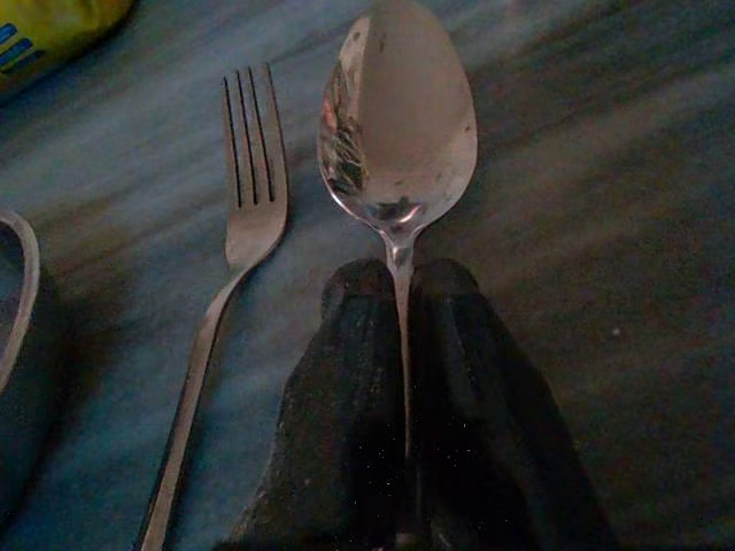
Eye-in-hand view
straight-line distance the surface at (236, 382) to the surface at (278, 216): 4.8 centimeters
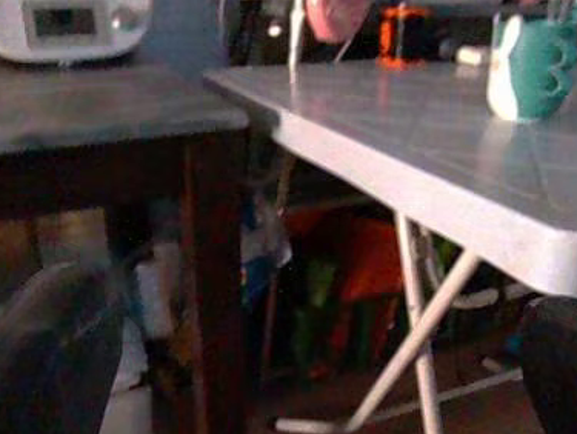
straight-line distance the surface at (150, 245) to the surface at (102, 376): 114.5 centimeters
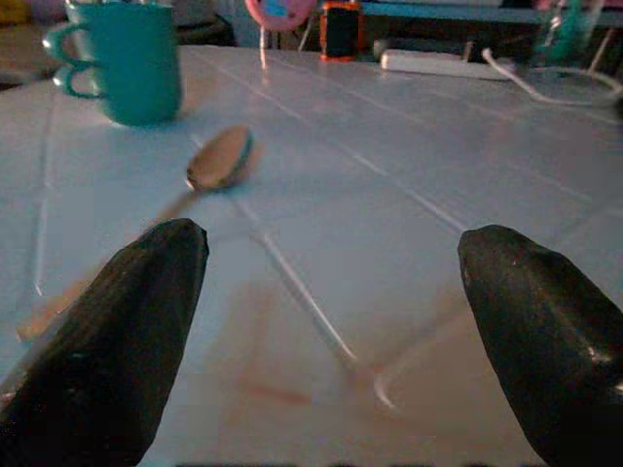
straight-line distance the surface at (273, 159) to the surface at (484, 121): 23.3 centimeters
